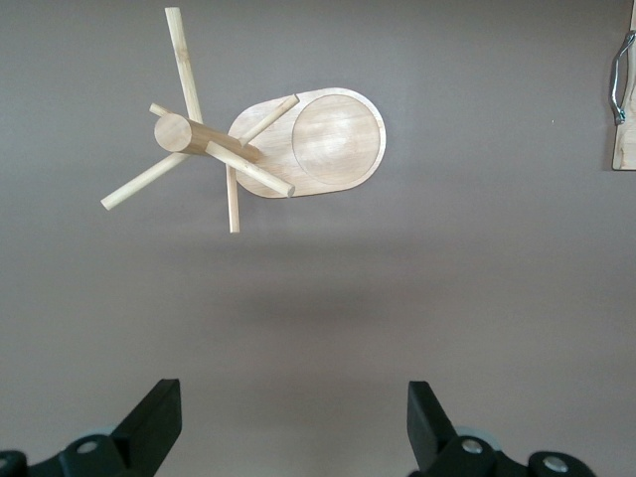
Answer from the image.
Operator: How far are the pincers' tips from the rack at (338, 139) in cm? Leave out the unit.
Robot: 40.9
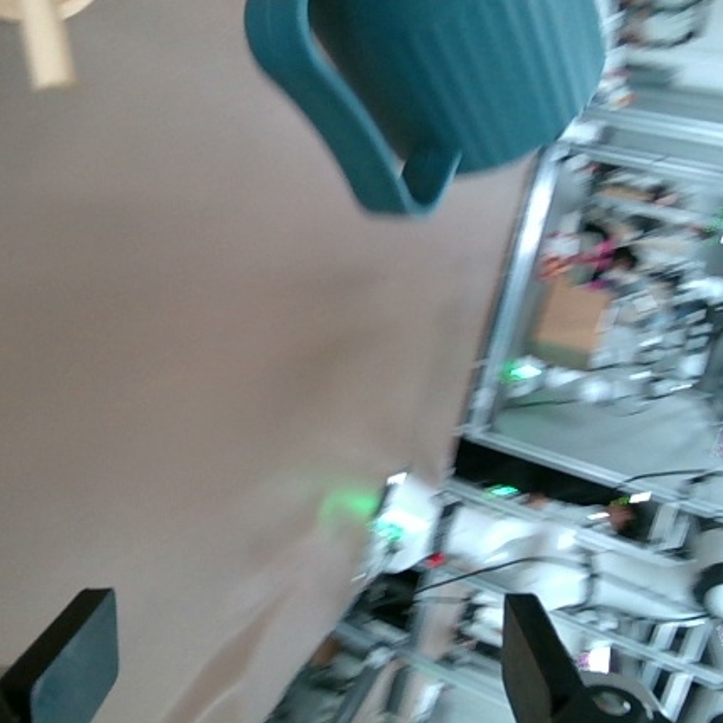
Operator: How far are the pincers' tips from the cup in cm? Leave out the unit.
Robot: 15.0
